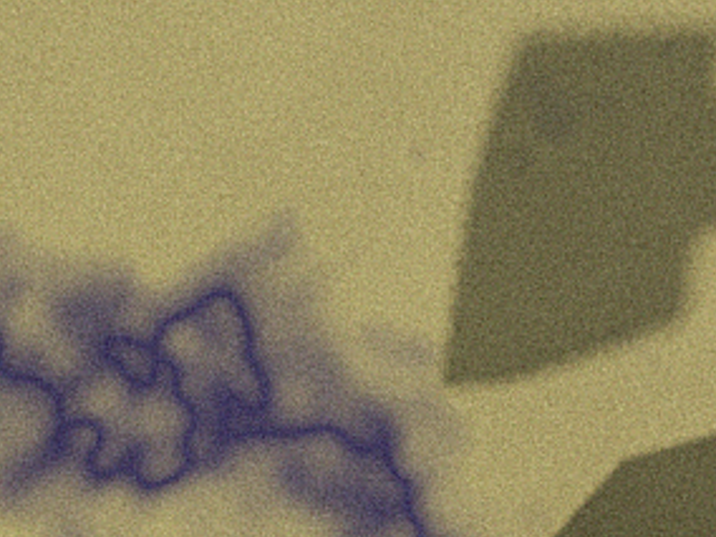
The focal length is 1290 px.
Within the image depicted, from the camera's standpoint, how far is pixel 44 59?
0.166m

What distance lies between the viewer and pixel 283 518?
159 millimetres

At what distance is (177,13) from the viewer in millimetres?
166

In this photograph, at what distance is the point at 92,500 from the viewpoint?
16.1 centimetres

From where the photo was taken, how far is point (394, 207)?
0.162 meters

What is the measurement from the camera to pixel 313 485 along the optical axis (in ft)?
0.523
